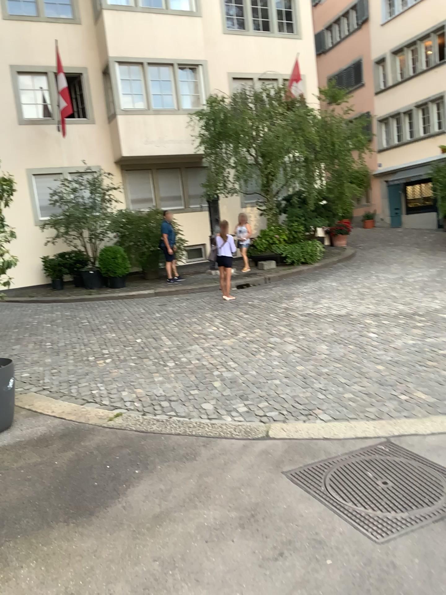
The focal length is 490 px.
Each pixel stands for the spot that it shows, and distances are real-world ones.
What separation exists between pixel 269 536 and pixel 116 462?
1.34m

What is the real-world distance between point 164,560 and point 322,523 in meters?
0.78

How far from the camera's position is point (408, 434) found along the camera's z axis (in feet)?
11.4

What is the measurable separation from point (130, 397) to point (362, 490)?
2.50m

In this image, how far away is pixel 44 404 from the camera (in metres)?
4.53

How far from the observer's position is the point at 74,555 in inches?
91.0

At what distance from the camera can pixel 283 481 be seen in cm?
289

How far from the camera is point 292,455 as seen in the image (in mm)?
3242

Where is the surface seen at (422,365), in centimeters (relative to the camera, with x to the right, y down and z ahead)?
(195, 68, 484)

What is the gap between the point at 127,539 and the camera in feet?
7.88

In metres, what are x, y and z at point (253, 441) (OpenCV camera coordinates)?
(0.21, 1.04, 3.51)

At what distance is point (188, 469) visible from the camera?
10.2 ft

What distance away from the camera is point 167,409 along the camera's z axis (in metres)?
4.28

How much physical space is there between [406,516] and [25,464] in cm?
241

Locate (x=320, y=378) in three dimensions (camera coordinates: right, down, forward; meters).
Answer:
(0.93, 0.80, 4.76)

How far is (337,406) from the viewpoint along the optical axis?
13.4ft
